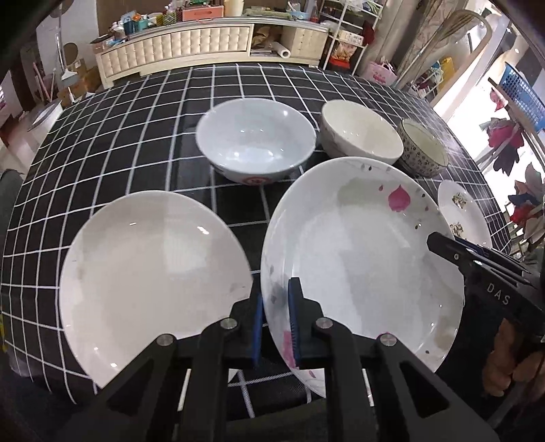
> Quick one: depth of the plain white plate located at (150, 272)? I need it in centimetres.
It's about 14.4 cm away.
> Which one is closer to the lens, the black cloth located at (112, 136) or the petal plate located at (358, 258), in this image?
The petal plate is closest.
> What distance is the spot at (432, 318) from the camera at? I need it in centimetres.
It's about 13.7 cm away.
> Estimate the distance from the camera to the spot at (134, 224). I need it in centimetres.
Close to 14.3 cm.
> Tell me how far it is between the petal plate located at (358, 258) and the black cloth located at (112, 136). I need it in centimetres.
Roughly 34.7 cm.
> Need to know how much deeper the spot at (187, 170) is than the spot at (99, 234). I need it in centimetres.
By about 7.4 cm.
> From the camera's point of view, is the spot at (224, 353) or the spot at (102, 171) farther away?
I'd go with the spot at (102, 171).
> Does the spot at (247, 179) lie beyond 10 cm of the camera?
yes
